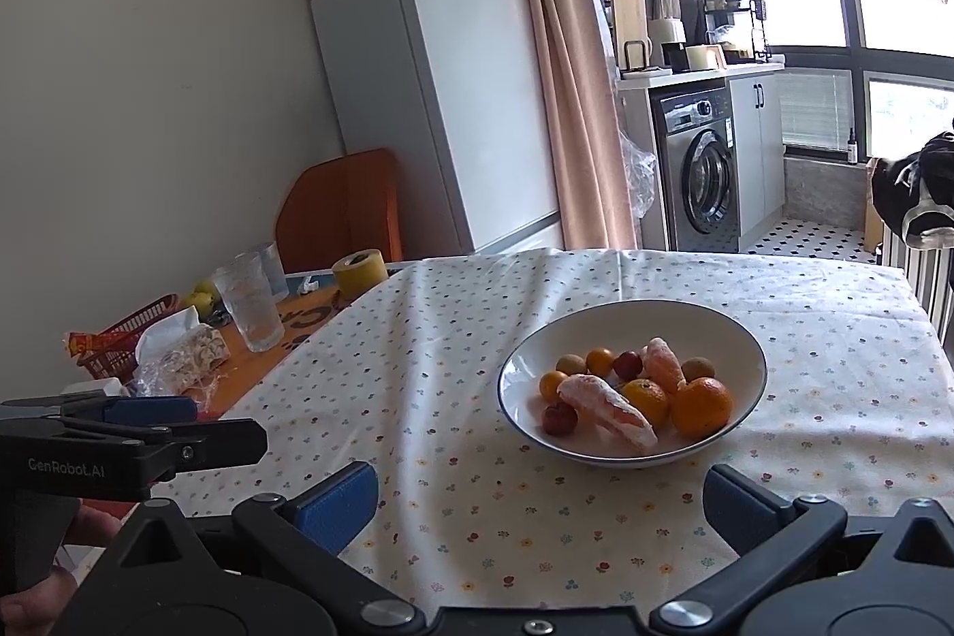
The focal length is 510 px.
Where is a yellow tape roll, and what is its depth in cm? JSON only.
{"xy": [358, 271], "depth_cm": 72.1}
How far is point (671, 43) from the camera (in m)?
1.946
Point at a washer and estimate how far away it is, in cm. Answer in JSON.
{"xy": [694, 136], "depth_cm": 182.5}
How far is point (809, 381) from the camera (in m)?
0.380
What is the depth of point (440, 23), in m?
1.017
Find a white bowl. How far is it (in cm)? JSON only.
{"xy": [623, 327], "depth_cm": 46.3}
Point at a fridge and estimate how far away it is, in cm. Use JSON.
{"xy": [426, 35], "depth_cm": 100.4}
